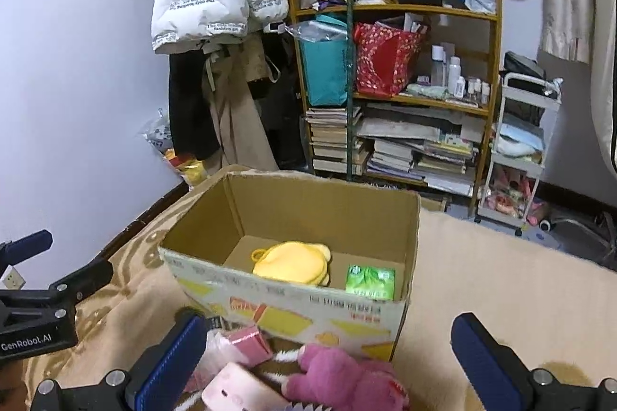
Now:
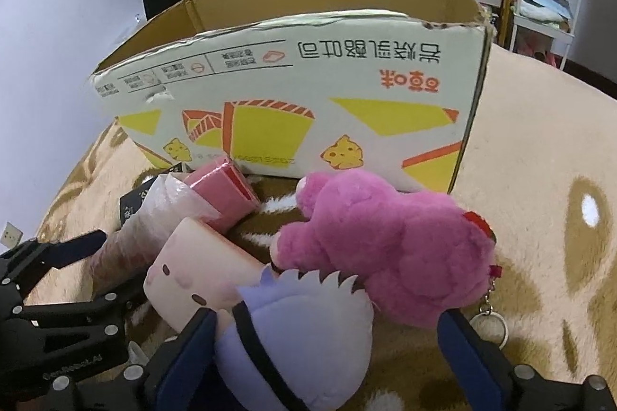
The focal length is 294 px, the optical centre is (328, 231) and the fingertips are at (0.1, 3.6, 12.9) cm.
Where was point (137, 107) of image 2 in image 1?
[196, 281]
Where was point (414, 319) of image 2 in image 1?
out of view
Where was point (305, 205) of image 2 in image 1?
[303, 364]
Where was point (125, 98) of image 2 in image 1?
[188, 273]
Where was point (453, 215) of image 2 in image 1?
[382, 382]
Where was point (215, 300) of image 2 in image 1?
out of view
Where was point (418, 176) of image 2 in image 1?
[371, 352]
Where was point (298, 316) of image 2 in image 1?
out of view
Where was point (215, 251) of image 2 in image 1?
[254, 386]
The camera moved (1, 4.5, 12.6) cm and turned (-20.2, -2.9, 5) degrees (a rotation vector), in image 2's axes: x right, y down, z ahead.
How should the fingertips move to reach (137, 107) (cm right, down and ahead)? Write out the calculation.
Match in image 1: (196, 281)
Lens distortion: too large to triangulate
Depth by eye: about 15.0 cm
Right of the camera: about -12.6 cm
Down from the camera: about -8.2 cm
Offset = (right, down, depth) - fingertips = (-12.6, -8.2, 15.0) - (0.1, 3.6, 12.9) = (-12.7, -11.8, 2.1) cm
Between the fingers? no
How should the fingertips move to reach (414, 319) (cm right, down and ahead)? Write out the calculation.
Match in image 1: out of view, so can't triangulate
Depth by eye: about 12.8 cm
Right of the camera: about 4.0 cm
Down from the camera: about 4.1 cm
Offset = (right, down, depth) - fingertips = (4.0, 4.1, 12.8) - (0.1, 3.6, 12.9) = (3.9, 0.5, -0.1) cm
Between the fingers? maybe
